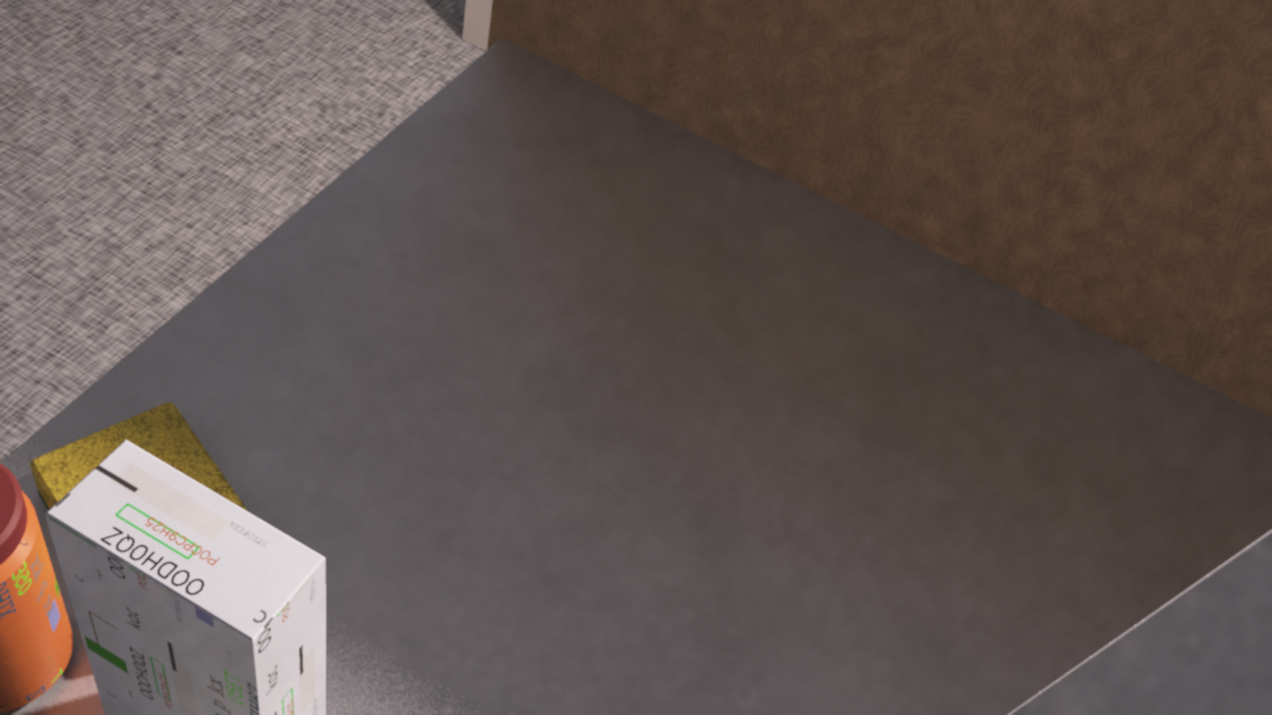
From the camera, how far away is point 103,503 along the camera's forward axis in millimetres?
442

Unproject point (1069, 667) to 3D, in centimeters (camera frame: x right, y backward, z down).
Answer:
(23.1, -68.7, 16.6)

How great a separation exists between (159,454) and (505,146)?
0.34 m

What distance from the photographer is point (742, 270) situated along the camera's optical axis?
0.84 meters

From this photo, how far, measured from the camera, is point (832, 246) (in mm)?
869

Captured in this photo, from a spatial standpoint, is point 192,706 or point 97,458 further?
point 97,458

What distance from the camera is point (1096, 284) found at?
83.9 cm

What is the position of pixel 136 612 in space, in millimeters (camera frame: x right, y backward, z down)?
(-176, -455, 90)

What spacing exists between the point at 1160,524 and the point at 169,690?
0.56 m

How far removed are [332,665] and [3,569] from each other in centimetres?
16.4

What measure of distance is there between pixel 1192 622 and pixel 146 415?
0.58 meters

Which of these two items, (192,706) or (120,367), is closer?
(192,706)

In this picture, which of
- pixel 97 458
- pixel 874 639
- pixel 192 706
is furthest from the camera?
pixel 874 639

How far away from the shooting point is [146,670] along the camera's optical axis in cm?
49.1

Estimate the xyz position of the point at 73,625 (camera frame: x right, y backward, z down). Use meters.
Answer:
(-0.264, -0.603, 0.125)

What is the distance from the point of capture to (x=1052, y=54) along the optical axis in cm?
75.5

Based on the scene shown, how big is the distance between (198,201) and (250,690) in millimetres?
1769

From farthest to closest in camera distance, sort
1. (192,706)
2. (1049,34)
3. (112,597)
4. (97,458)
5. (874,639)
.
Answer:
(1049,34), (874,639), (97,458), (192,706), (112,597)

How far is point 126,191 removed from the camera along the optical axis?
2068 mm

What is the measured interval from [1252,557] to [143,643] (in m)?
0.41

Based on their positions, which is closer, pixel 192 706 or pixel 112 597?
pixel 112 597

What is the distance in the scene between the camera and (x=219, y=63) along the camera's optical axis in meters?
2.31

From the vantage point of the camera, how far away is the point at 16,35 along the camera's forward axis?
225.9 centimetres
